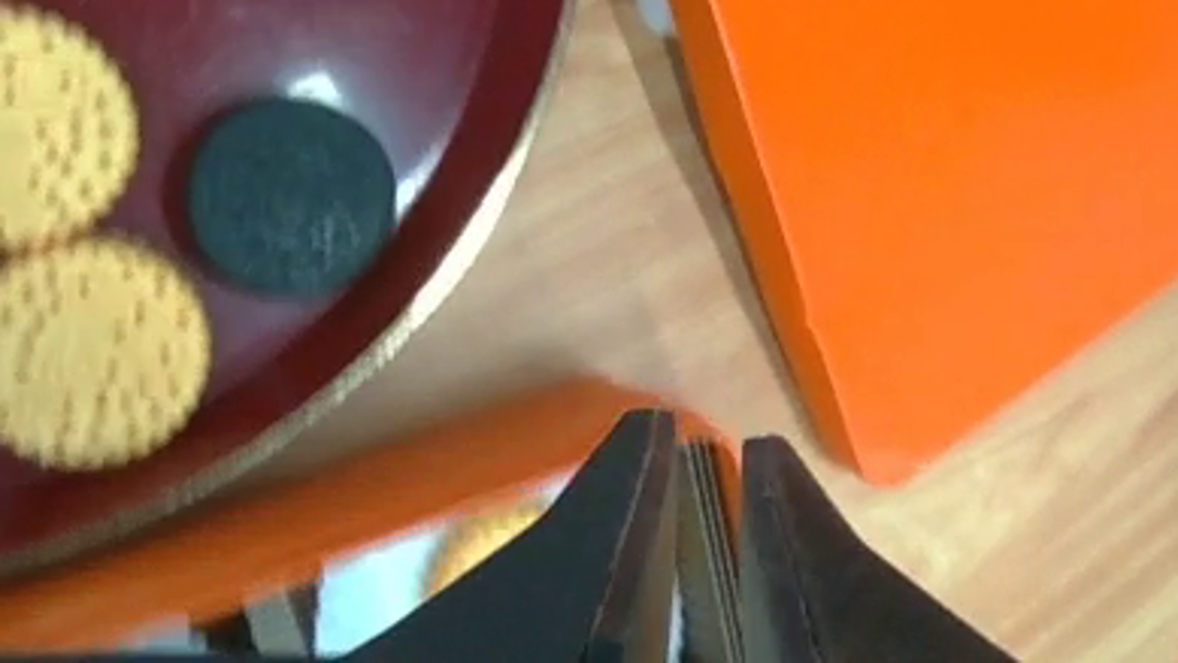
<question>Would you mind estimating how wide the black cookie at 286,183 is?
a: 0.090m b: 0.044m</question>
<answer>b: 0.044m</answer>
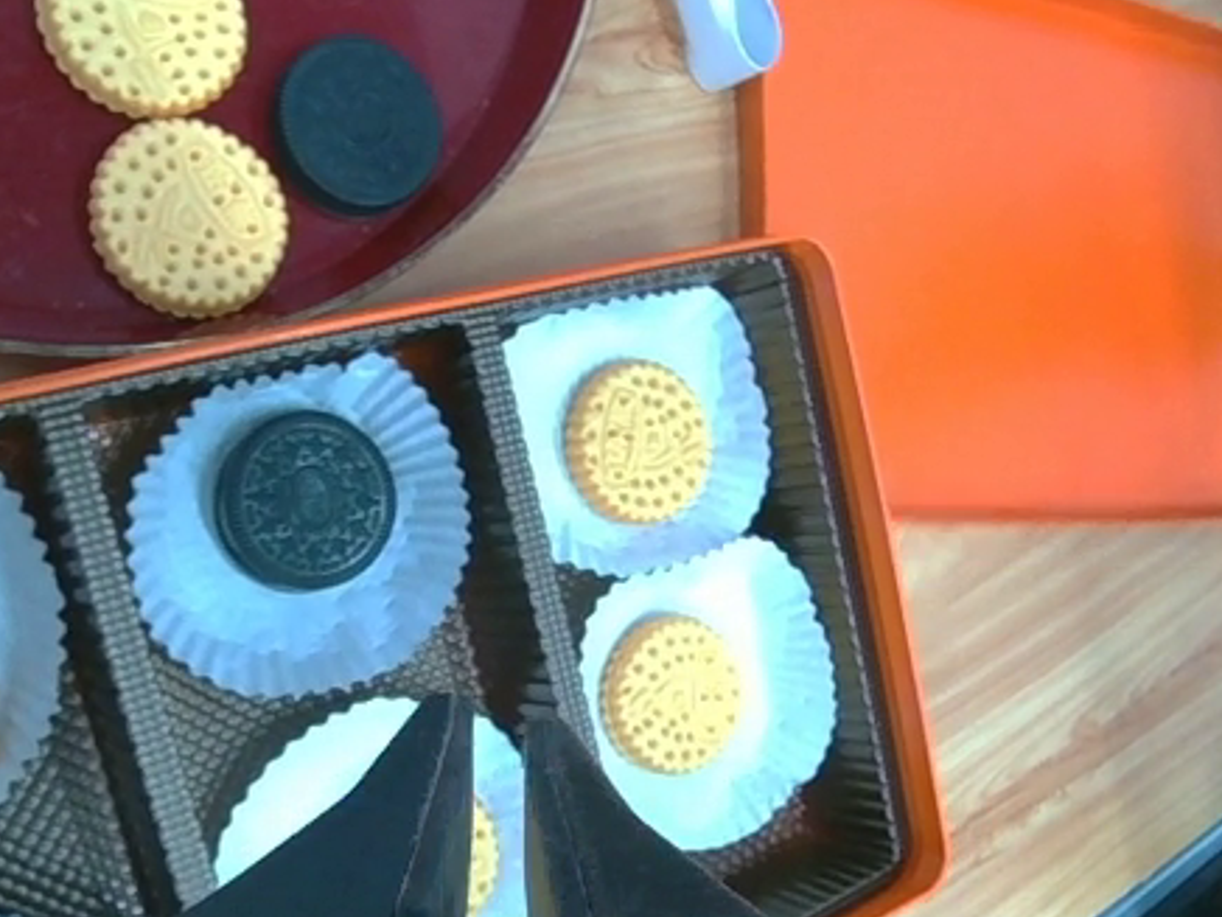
<question>Would you mind estimating how wide the tan cookie at 183,189 is?
a: 0.104m b: 0.022m c: 0.010m d: 0.048m</question>
<answer>d: 0.048m</answer>
